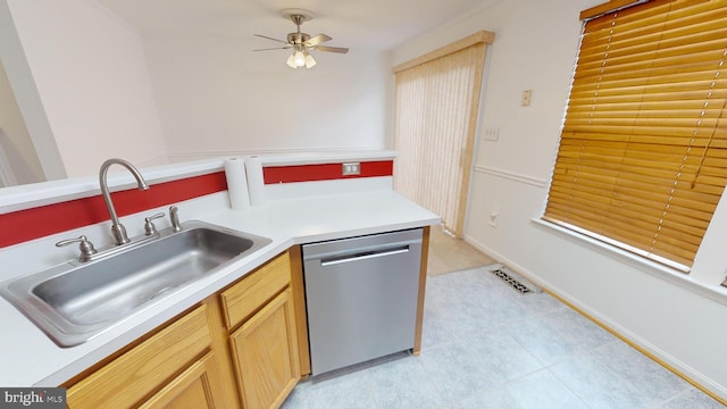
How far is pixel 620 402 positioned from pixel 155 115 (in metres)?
5.04

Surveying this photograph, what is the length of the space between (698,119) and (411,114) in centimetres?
287

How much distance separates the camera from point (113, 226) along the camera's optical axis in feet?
3.13

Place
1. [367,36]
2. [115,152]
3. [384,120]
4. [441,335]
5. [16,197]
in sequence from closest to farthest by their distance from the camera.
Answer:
1. [16,197]
2. [441,335]
3. [115,152]
4. [367,36]
5. [384,120]

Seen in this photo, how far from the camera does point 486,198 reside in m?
2.68

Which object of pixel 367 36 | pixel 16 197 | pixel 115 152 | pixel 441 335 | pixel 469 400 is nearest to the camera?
pixel 16 197

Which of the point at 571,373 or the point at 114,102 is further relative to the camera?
the point at 114,102

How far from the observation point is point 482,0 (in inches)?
94.7

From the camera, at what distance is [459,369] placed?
1480 millimetres

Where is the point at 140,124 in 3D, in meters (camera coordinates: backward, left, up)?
(-3.07, 2.58, 0.93)

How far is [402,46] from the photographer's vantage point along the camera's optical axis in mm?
3891

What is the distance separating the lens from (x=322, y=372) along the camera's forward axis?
1.37 meters

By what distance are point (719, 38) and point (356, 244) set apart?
1.92 metres

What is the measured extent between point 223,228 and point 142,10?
9.71ft

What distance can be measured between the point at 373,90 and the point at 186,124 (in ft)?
9.17

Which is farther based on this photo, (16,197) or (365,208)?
(365,208)

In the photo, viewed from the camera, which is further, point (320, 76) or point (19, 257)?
point (320, 76)

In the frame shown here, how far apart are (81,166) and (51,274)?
6.00 ft

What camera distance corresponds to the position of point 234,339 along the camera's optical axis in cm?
91

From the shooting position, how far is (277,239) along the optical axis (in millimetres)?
1075

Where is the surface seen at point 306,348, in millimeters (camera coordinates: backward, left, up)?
(-1315, 285, -713)

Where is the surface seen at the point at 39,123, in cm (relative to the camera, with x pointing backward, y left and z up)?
(-179, 220, 55)

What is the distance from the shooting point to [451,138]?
3.05m
